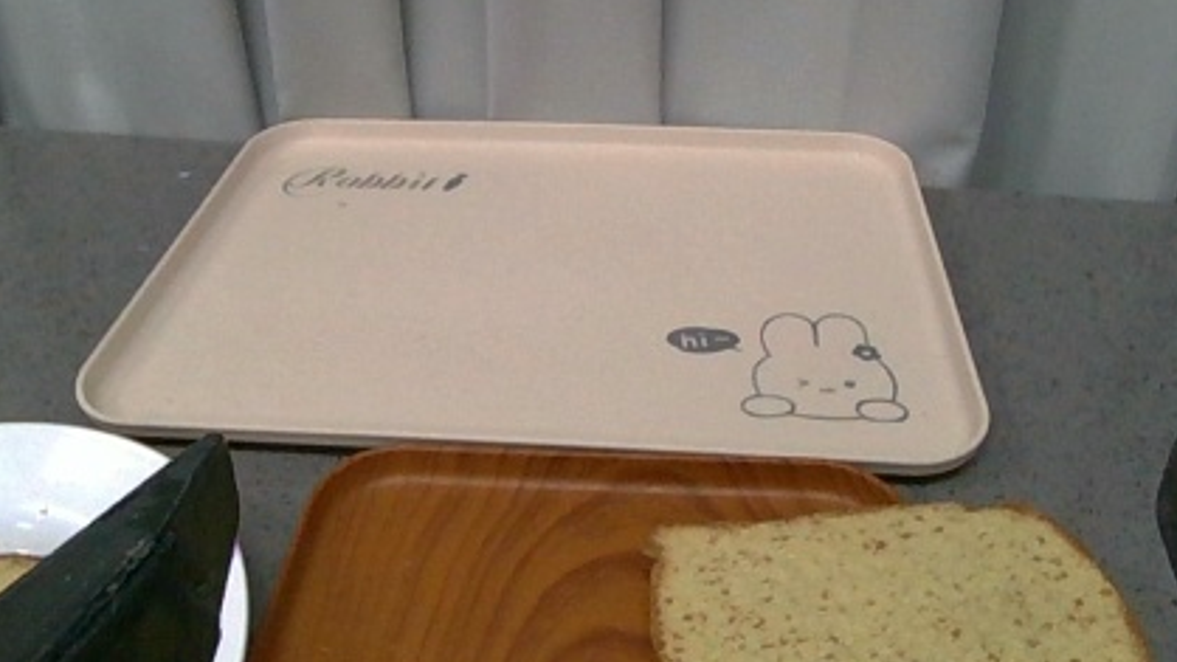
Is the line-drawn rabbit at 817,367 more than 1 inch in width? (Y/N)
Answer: Y
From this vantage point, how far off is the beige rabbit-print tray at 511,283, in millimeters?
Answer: The beige rabbit-print tray at 511,283 sits 549 millimeters from the camera.
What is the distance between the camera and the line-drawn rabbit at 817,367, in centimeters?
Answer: Relative to the camera, the line-drawn rabbit at 817,367 sits at a depth of 49.3 centimeters.
